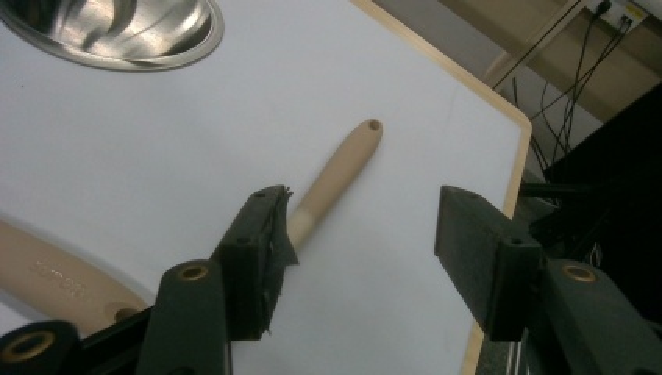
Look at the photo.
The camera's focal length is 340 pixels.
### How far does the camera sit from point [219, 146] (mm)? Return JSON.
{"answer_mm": 225}

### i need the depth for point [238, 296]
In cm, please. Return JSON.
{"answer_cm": 7.2}

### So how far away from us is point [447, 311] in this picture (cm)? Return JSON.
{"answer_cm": 22.4}

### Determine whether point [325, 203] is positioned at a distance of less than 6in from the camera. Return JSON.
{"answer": false}

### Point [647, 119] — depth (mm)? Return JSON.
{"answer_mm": 1066}

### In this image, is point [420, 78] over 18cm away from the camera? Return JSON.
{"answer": true}

